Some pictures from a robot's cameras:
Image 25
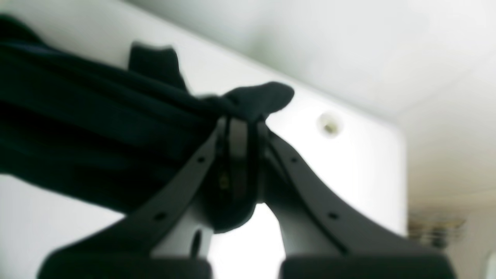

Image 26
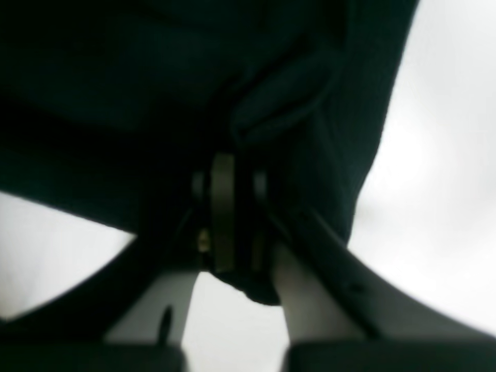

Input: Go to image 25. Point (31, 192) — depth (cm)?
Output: Looks like 32.1 cm.
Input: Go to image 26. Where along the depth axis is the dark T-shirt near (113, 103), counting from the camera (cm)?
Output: 13.3 cm from the camera.
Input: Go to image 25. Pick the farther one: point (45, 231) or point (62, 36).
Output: Farther: point (62, 36)
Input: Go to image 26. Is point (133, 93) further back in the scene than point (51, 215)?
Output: No.
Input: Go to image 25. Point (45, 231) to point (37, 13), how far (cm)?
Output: About 38.9 cm apart.
